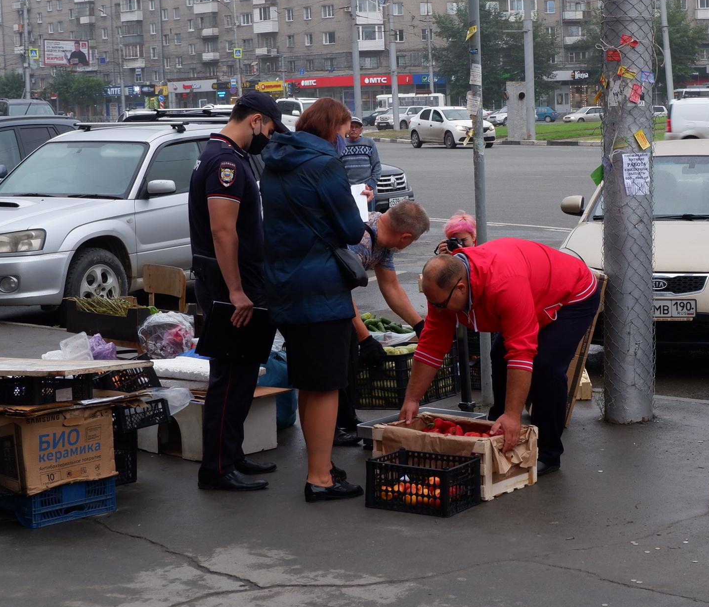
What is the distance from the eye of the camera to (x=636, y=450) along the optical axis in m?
6.43

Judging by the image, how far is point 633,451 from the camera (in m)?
6.41

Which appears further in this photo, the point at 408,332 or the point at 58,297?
the point at 58,297

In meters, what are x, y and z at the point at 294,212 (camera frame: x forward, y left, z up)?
(5.43, 0.28, 0.42)

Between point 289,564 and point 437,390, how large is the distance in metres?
2.80

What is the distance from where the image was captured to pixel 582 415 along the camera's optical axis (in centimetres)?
732

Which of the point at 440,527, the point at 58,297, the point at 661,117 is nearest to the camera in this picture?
the point at 440,527

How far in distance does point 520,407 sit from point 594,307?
0.93 metres

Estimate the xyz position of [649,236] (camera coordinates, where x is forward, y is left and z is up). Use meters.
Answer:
(7.02, -1.78, 0.40)

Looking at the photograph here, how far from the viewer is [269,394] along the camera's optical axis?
21.7 feet

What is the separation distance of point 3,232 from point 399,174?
8.42 meters

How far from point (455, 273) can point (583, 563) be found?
1.38 metres

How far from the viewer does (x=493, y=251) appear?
549 cm

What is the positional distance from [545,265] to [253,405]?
1.88 m

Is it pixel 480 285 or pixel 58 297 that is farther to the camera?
pixel 58 297

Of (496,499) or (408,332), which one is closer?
(496,499)

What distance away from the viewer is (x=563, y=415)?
19.6ft

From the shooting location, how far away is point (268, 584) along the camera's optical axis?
14.9 feet

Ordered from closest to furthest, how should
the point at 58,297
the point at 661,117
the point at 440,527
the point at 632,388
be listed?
the point at 440,527 → the point at 632,388 → the point at 58,297 → the point at 661,117

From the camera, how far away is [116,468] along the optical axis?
5.85m

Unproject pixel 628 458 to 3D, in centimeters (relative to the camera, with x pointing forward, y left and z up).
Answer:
(627, -147, -83)

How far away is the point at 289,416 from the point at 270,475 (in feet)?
3.40

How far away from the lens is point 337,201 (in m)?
5.38
